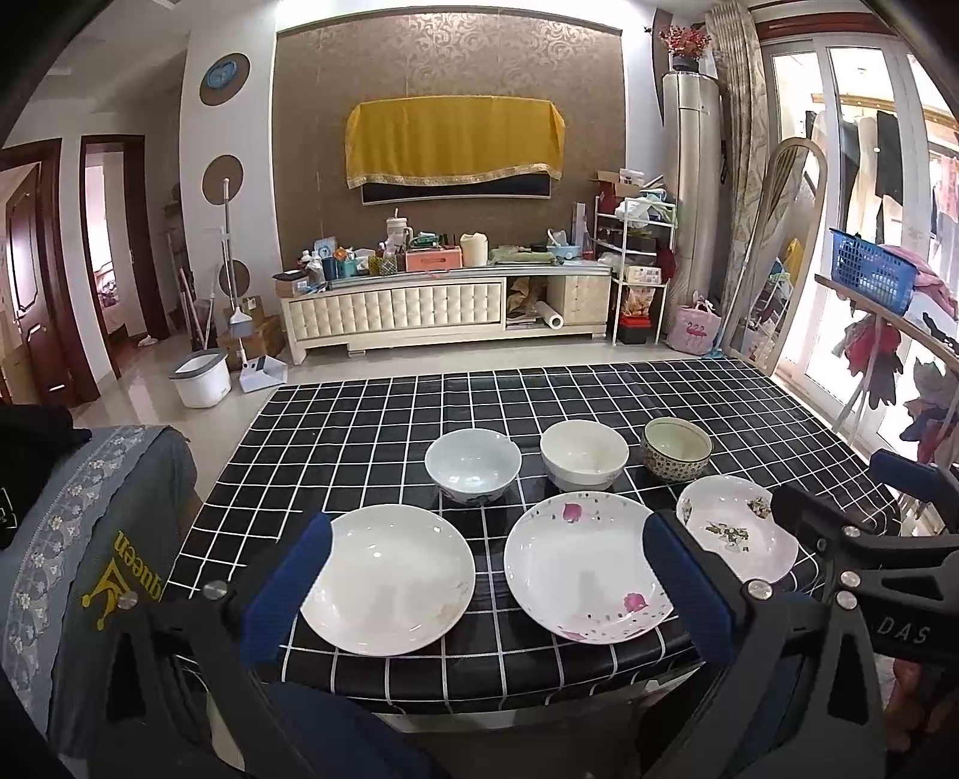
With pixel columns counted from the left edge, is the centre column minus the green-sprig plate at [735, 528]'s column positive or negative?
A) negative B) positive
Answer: A
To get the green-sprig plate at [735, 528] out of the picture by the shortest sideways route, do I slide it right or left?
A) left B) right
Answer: B
